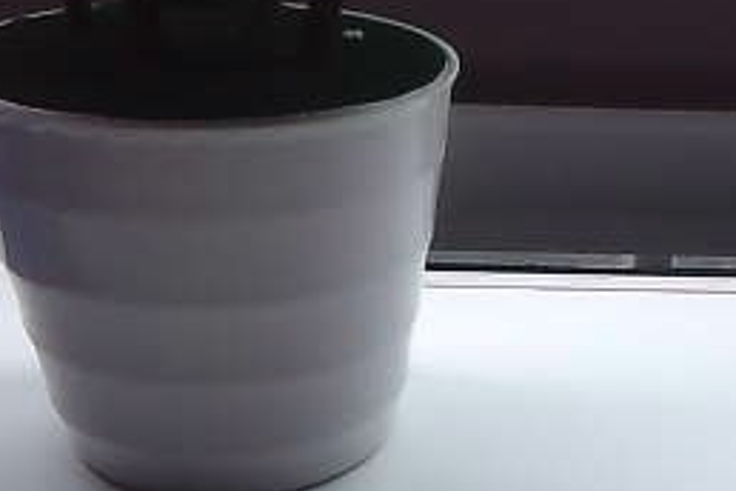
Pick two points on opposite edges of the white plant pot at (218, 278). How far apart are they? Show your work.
Actual span ≈ 12.8 cm
Edge pixels: (3, 262), (419, 270)
Span in the image = √((419 - 3)² + (270 - 262)²) = 416 px
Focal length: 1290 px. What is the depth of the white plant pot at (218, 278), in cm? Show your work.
Distance from the camera = focal length × actual span / span in the image = 1290 × 12.8 / 416 = 39.7 cm
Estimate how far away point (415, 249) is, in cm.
42.8
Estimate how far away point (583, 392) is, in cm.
51.6
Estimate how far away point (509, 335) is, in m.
0.561
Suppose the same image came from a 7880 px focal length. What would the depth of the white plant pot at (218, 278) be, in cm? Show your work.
Distance from the camera = focal length × actual span / span in the image = 7880 × 12.8 / 416 = 242.5 cm
